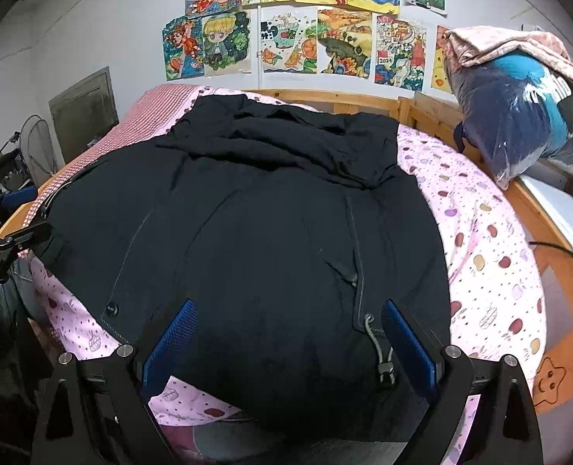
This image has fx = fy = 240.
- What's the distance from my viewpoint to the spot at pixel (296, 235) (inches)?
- 7.9 in
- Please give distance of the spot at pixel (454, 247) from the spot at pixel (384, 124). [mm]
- 357 mm
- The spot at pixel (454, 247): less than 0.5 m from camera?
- yes
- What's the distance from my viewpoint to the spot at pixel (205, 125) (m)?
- 0.417 m
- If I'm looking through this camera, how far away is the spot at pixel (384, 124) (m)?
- 0.462 m
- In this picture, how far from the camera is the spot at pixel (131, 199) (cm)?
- 18.4 cm
